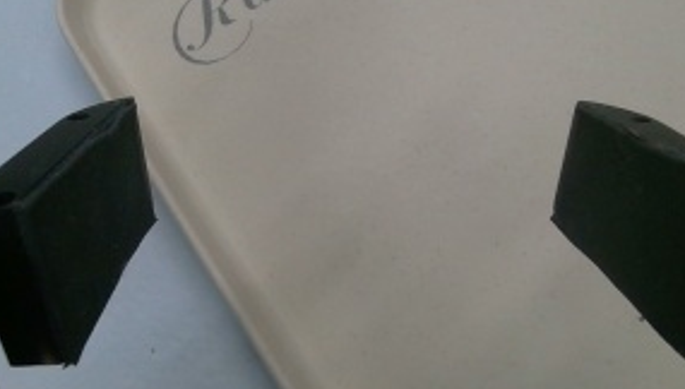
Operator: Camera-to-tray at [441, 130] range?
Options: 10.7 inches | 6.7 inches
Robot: 6.7 inches
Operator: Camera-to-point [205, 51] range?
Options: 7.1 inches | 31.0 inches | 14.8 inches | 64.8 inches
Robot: 7.1 inches
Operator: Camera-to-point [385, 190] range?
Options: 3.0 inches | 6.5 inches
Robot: 6.5 inches
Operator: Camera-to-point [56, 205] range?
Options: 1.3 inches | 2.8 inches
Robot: 2.8 inches
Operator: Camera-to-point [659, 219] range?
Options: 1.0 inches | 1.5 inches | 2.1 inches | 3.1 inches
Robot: 3.1 inches
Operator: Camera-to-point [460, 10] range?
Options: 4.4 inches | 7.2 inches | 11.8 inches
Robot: 7.2 inches
